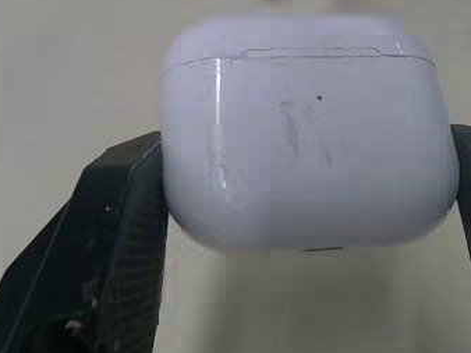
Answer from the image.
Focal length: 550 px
how far away is the small white glossy earbud case from the camera in this shot
Use mm.
=> 85 mm
What's the actual width across the small white glossy earbud case, in mm?
=> 48 mm
